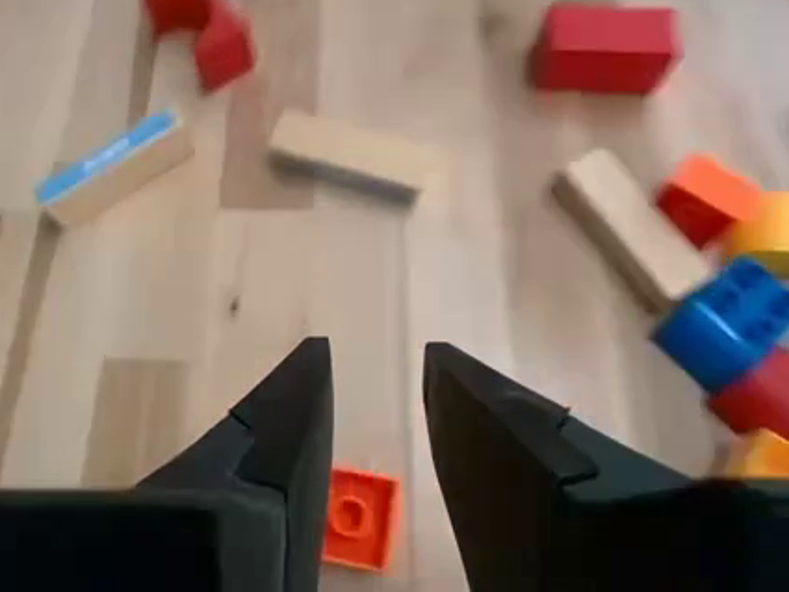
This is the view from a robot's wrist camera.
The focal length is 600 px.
Would the orange block at (x=708, y=199) sit on the right once the photo is rotated through 180 degrees?
no

Someone sharing the camera's viewpoint is told to glance toward the orange block at (x=708, y=199). With 12 o'clock straight ahead, should they glance nearer 9 o'clock or 3 o'clock?
3 o'clock

If the image were displayed upside down on a monitor, which of the blue block at (x=719, y=333) or the orange block at (x=708, y=199) would a viewer see further down the screen?
the orange block

If the gripper visits the small yellow square plastic block at (x=778, y=236) and then comes home, is the outward part of the trip rightward as seen from the wrist camera?
yes

If the two vertical halves of the frame changed places, would the small yellow square plastic block at (x=778, y=236) be found to the right of the centre line?
no

